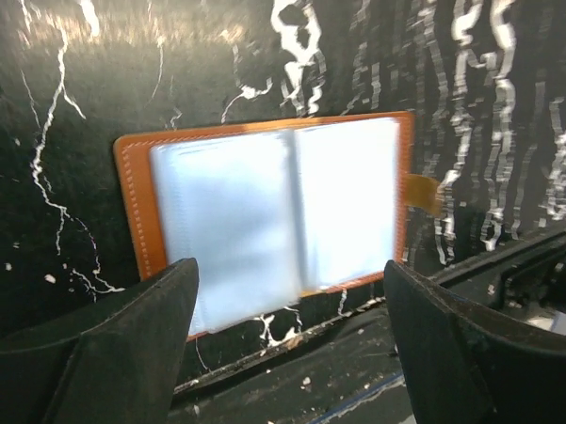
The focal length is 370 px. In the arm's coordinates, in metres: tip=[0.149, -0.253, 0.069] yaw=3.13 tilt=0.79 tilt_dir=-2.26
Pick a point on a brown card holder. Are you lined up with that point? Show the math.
Brown card holder: pixel (133, 149)
Spot straight below the gripper: (241, 238)
Offset right in the image ≈ -0.046 m
Offset up in the image ≈ 0.046 m
Image right, in the arm's axes = (cos(yaw), sin(yaw)) = (cos(3.13), sin(3.13)) = (-1.000, 0.012)
Image up, in the arm's axes = (-sin(yaw), cos(yaw)) = (-0.012, -1.000)
Move = offset right × image right + offset up × image up = -0.046 × (-1.000, 0.012) + 0.046 × (-0.012, -1.000) = (0.045, -0.047) m
New position = tip + move = (0.149, -0.253) + (0.045, -0.047) = (0.194, -0.300) m
Length of the move = √(0.045² + (-0.047)²) = 0.065 m
Lined up (within 0.02 m)? 0.065 ≥ 0.02, so no
